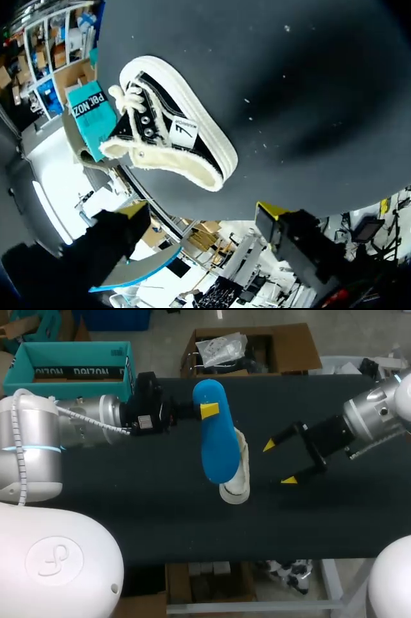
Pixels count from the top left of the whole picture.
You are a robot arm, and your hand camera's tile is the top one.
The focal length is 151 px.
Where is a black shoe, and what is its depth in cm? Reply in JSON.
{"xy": [170, 137], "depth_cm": 18.2}
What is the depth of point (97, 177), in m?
2.466
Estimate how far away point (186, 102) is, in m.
0.200
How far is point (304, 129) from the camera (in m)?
0.133
